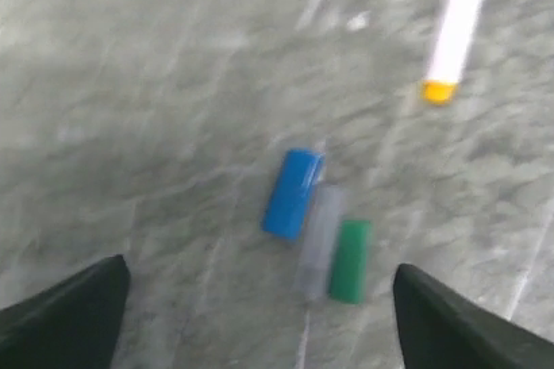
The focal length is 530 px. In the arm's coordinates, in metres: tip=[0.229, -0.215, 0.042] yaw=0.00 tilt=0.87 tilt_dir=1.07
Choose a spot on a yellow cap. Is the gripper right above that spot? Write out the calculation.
Yellow cap: at (437, 92)
Where the gripper would land: (215, 249)
Gap right in the image ~ 0.085 m
Gap up in the image ~ 0.054 m
Image right, in the arm's axes = (cos(yaw), sin(yaw)) = (cos(0.00), sin(0.00)) = (1.000, 0.000)
Image up, in the arm's axes = (-sin(yaw), cos(yaw)) = (0.000, 1.000)
Move = gap right * image right + gap up * image up = 0.085 * (1.000, 0.000) + 0.054 * (0.000, 1.000) = (0.085, 0.054) m
Target = tip + move = (0.229, -0.215) + (0.085, 0.054) = (0.314, -0.161) m
Distance to move = sqrt(0.085**2 + 0.054**2) = 0.101 m
Lined up (within 0.02 m)? 0.101 >= 0.02, so no
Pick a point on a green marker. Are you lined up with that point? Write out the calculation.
Green marker: at (356, 233)
Where the gripper would land: (215, 249)
Gap right in the image ~ 0.050 m
Gap up in the image ~ 0.003 m
Image right, in the arm's axes = (cos(yaw), sin(yaw)) = (cos(0.00), sin(0.00)) = (1.000, 0.000)
Image up, in the arm's axes = (-sin(yaw), cos(yaw)) = (0.000, 1.000)
Move = gap right * image right + gap up * image up = 0.050 * (1.000, 0.000) + 0.003 * (0.000, 1.000) = (0.050, 0.003) m
Target = tip + move = (0.229, -0.215) + (0.050, 0.003) = (0.279, -0.212) m
Distance to move = sqrt(0.050**2 + 0.003**2) = 0.050 m
Lined up (within 0.02 m)? 0.050 >= 0.02, so no
